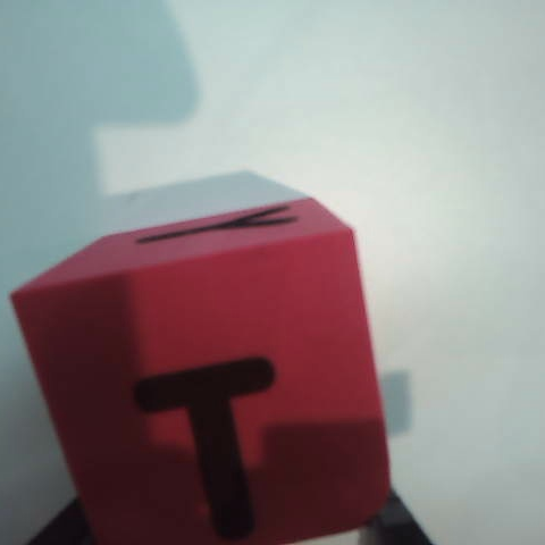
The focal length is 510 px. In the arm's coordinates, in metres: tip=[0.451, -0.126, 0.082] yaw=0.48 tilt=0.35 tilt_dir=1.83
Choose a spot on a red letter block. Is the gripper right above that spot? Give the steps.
Red letter block: at (200, 346)
Where the gripper would land: (244, 480)
Error right in the picture ≈ -0.006 m
Error up in the picture ≈ 0.031 m
Picture right, in the arm's axes = (cos(yaw), sin(yaw)) = (cos(0.48), sin(0.48)) = (0.887, 0.462)
Picture up, in the arm's axes = (-sin(yaw), cos(yaw)) = (-0.462, 0.887)
Move = error right × picture right + error up × picture up = -0.006 × (0.887, 0.462) + 0.031 × (-0.462, 0.887) = (-0.020, 0.025) m
New position = tip + move = (0.451, -0.126) + (-0.020, 0.025) = (0.431, -0.101) m
Distance to move = √((-0.020)² + 0.025²) = 0.032 m
Lined up (within 0.02 m)? 0.032 ≥ 0.02, so no
